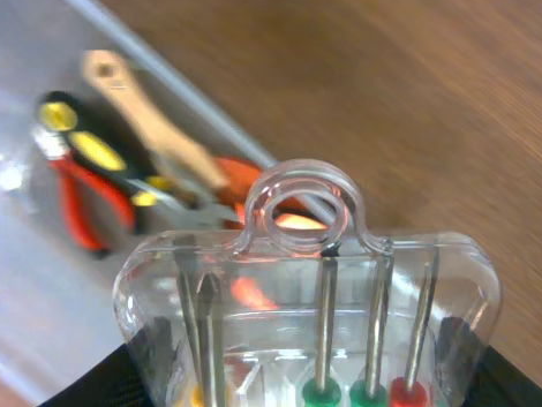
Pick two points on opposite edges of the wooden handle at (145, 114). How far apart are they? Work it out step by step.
Actual size ≈ 13.3 cm
Edges: (87, 51), (216, 191)
Size in pixels = sqrt((216 - 87)^2 + (191 - 51)^2) = 190 px
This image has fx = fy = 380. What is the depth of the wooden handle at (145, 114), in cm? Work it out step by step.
Depth = focal length * actual size / size in pixels = 380 * 13.3 / 190 = 26.6 cm
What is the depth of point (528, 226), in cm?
27.9
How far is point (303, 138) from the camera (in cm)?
28.0
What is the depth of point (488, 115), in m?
0.27
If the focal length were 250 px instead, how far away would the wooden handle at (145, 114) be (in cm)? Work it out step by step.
Depth = focal length * actual size / size in pixels = 250 * 13.3 / 190 = 17.5 cm
